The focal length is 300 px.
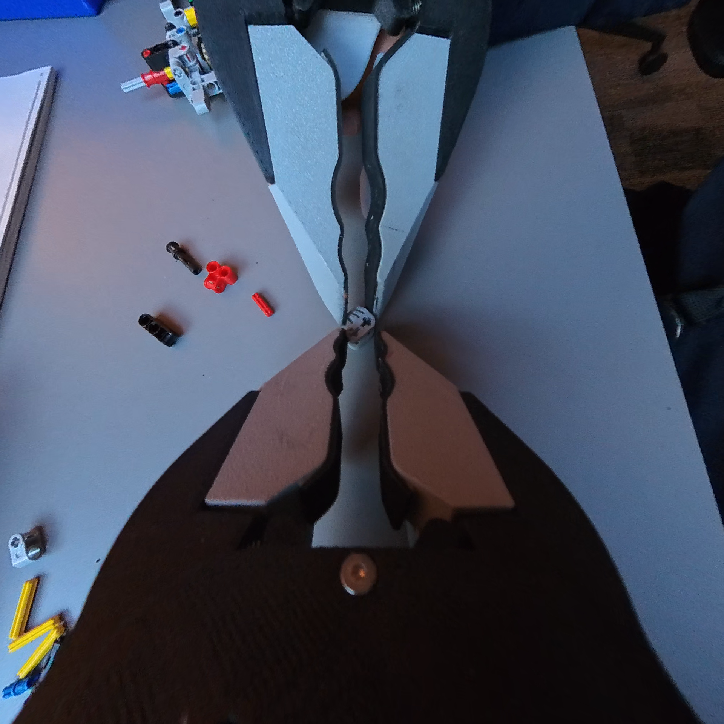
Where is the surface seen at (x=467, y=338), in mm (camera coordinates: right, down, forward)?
(52, -12, 150)

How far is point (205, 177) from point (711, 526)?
30.8 centimetres

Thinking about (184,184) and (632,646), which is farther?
(184,184)

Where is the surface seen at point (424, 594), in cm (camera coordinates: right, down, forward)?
(1.0, 3.6, 4.7)

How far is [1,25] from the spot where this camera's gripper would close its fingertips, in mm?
423

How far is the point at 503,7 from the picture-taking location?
16.9 cm

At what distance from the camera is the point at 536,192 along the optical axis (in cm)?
16.2

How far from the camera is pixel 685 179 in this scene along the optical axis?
86.7cm

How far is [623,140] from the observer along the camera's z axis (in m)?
0.921

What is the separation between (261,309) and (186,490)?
0.370 ft

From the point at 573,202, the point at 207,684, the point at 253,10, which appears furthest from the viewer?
the point at 573,202

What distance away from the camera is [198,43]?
190mm

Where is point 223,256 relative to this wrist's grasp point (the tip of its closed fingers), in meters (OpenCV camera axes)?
(-0.081, -0.047, 0.026)

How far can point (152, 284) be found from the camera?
0.180 m

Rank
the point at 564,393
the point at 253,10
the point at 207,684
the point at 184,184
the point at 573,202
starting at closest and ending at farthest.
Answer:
the point at 207,684 → the point at 253,10 → the point at 564,393 → the point at 573,202 → the point at 184,184

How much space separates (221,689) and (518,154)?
230 millimetres

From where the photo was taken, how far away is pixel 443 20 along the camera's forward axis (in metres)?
0.098

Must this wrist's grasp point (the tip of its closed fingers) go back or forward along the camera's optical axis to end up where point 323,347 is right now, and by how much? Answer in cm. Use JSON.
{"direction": "back", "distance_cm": 3.6}

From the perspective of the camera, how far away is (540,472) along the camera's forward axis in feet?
0.232

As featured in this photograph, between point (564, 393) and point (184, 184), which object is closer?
point (564, 393)

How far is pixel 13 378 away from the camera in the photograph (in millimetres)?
176

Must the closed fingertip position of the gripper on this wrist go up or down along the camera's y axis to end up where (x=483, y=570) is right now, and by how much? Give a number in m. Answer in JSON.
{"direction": "down", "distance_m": 0.049}

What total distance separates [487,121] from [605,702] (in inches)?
9.18

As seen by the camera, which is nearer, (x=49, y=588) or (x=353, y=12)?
(x=353, y=12)

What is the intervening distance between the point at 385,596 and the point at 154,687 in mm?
32

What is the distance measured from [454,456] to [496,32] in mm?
250

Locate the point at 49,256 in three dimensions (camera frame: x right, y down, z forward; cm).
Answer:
(-20.0, -6.7, 19.4)
